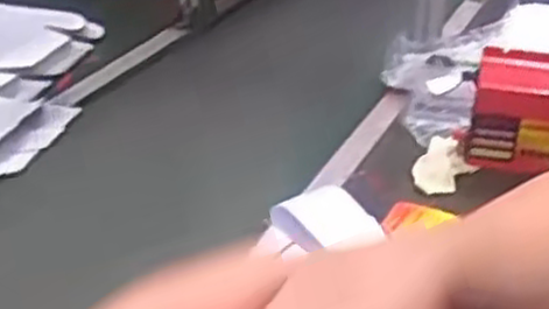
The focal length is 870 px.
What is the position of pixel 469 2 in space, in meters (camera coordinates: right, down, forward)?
(0.368, -0.287, 1.633)

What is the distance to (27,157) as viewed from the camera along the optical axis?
3.687ft

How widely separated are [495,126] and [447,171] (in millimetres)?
84

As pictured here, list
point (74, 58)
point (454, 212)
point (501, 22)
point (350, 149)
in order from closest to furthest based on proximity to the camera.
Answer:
1. point (454, 212)
2. point (350, 149)
3. point (74, 58)
4. point (501, 22)

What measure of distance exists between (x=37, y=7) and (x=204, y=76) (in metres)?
0.313

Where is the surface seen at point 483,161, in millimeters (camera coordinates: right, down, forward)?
(266, 9, 1094)

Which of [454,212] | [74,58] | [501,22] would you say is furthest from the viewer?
[501,22]

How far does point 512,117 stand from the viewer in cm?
104.9

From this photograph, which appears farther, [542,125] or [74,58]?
[74,58]

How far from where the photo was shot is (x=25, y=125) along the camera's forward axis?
1148 millimetres

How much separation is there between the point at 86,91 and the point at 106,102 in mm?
33

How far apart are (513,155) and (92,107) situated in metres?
0.603

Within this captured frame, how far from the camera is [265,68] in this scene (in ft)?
5.335

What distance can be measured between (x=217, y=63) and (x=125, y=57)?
183mm

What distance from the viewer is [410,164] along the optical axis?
1.126 m

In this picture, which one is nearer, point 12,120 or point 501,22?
point 12,120

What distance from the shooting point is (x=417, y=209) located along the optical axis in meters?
1.025

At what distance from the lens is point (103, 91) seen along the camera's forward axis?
4.318ft

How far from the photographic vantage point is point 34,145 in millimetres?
1145

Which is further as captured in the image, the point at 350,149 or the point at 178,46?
the point at 178,46

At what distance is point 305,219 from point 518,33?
2.292 ft

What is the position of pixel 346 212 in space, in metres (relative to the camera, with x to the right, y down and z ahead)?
(0.084, 0.067, 1.001)

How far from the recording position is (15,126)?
1138 mm
